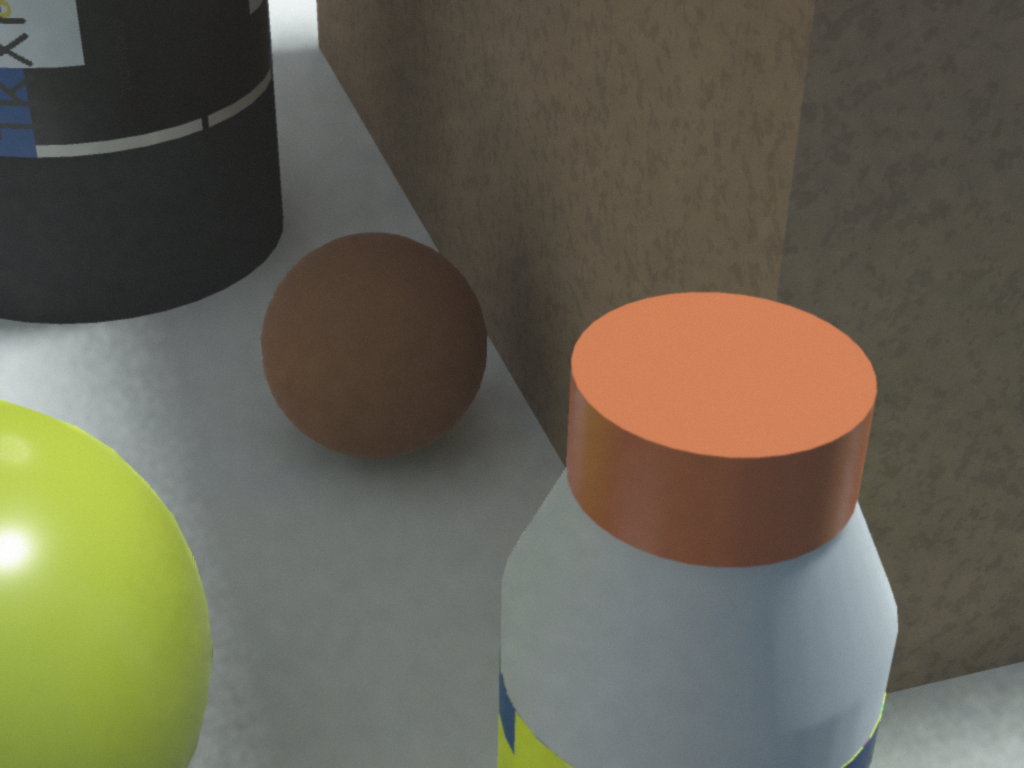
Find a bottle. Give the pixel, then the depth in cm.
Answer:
(702, 552), 14.8 cm

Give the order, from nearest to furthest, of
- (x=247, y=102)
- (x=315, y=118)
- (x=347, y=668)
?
1. (x=347, y=668)
2. (x=247, y=102)
3. (x=315, y=118)

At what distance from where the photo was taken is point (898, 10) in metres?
0.182

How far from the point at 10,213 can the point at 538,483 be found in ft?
0.416

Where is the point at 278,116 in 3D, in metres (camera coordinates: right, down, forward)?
(-0.065, -0.075, 0.435)

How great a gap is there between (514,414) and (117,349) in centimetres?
8.8

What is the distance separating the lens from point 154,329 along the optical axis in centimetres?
33.9

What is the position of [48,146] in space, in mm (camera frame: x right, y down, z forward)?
(-95, -49, 317)

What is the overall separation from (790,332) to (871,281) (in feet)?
0.156

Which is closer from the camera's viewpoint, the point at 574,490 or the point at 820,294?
the point at 574,490

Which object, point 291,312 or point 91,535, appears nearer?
point 91,535

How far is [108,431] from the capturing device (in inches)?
12.09

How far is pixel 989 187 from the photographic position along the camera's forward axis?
20.0 centimetres

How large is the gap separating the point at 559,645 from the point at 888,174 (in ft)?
0.253

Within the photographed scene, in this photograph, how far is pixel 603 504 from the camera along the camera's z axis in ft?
0.496

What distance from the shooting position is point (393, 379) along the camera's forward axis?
275 mm

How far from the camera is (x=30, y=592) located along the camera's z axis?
17.9cm

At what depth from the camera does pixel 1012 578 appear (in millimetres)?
245
